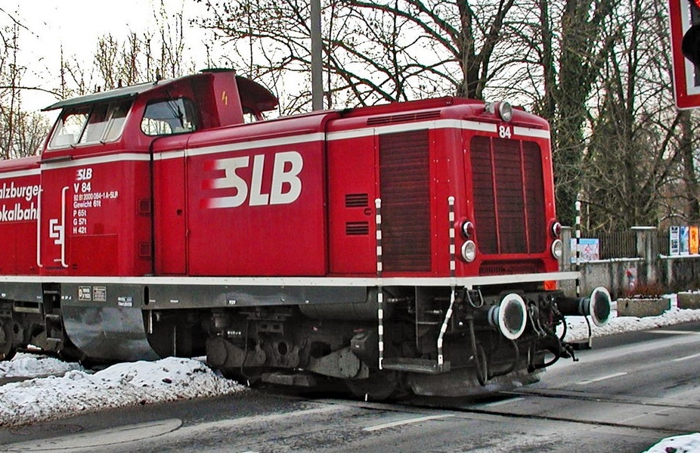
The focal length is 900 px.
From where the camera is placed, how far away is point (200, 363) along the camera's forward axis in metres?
11.7

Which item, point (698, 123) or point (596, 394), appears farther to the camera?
point (698, 123)

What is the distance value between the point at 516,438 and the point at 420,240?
2.34 metres

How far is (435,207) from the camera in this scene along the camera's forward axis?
377 inches

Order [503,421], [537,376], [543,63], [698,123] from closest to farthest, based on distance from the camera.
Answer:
1. [503,421]
2. [537,376]
3. [543,63]
4. [698,123]

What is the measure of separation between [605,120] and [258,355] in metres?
17.1

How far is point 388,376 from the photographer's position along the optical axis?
1025cm

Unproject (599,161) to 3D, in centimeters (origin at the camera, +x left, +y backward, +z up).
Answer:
(-719, -2644, 188)

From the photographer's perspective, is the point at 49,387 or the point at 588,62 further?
the point at 588,62

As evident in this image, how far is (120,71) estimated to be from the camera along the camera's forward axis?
27770 mm

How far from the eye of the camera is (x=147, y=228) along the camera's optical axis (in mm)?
11900

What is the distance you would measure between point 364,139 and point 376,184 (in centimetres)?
53

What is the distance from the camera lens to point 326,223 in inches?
406

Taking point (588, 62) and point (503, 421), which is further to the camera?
point (588, 62)

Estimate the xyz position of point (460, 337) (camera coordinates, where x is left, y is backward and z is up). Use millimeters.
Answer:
(-1183, -9740, -1190)

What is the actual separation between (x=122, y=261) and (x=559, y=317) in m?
5.56

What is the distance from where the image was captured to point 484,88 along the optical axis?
20886 millimetres

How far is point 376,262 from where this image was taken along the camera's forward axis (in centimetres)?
983

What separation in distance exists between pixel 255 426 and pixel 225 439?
2.07ft

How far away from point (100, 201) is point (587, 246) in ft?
50.4

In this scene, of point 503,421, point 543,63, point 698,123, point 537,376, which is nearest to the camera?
point 503,421

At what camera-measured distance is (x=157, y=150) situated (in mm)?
11871

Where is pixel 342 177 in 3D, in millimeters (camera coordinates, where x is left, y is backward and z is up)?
(83, -10213, 557)
